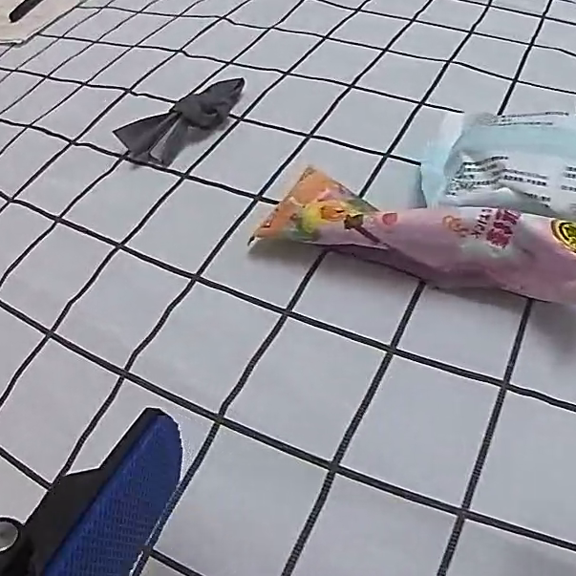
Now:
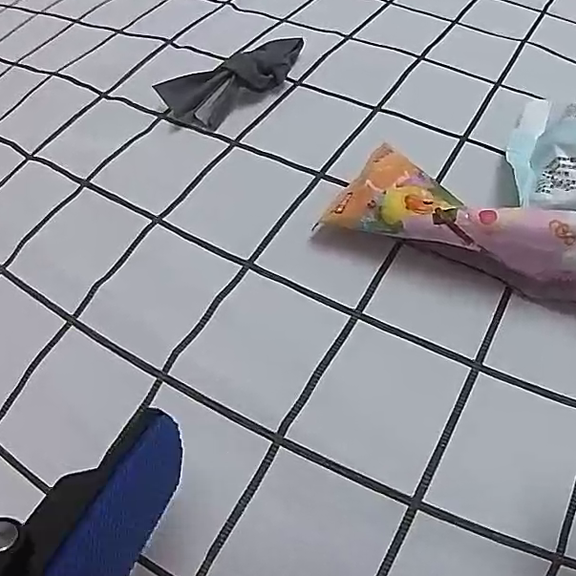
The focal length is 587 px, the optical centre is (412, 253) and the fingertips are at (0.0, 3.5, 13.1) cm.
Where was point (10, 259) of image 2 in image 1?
out of view
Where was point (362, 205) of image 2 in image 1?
[285, 218]
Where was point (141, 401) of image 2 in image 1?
[108, 396]
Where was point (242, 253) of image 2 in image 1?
[190, 268]
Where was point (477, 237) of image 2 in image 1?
[382, 237]
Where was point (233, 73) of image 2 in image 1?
[181, 114]
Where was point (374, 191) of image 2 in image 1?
[296, 206]
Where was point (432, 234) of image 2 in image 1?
[345, 238]
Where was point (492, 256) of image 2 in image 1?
[400, 253]
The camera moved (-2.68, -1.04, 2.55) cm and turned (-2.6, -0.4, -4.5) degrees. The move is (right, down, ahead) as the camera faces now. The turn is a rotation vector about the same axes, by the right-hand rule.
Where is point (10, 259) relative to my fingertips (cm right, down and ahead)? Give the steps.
In image 1: out of view, so can't triangulate
Estimated depth ≈ 17.3 cm
Right of the camera ≈ -14.3 cm
Down from the camera ≈ 0.2 cm
From the fingertips = (right, down, depth) − fingertips = (-14.3, 0.2, 17.3) − (0.0, 3.5, 13.1) = (-14.3, -3.3, 4.2) cm
Between the fingers? no
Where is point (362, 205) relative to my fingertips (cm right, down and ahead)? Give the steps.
In image 1: (285, 218)
Lens distortion: small
With the camera's turn undone = (285, 218) rotated by (2.6, 0.4, 4.5) degrees = (293, 182)
Shift in x = 293 − 362 = -69 px
Pixels from centre = 293 − 412 = -119 px
Depth = (focal length × move right − pixels from centre × move ahead) ÷ shift = (587 × (-2.68) − (-119) × 2.55) ÷ (-69) = (-1573.16 − (-303.45)) ÷ (-69) = -1269.71 ÷ (-69) = 18.4 cm
Right of the camera = (x − centre x) × depth ÷ focal length = (362 − 412) × 18.4 ÷ 587 = -1.6 cm
Down from the camera = (y − centre y) × depth ÷ focal length = (205 − 253) × 18.4 ÷ 587 = -1.5 cm
From the fingertips = (right, down, depth) − fingertips = (-1.6, -1.5, 18.4) − (0.0, 3.5, 13.1) = (-1.6, -5.0, 5.3) cm
Between the fingers? no
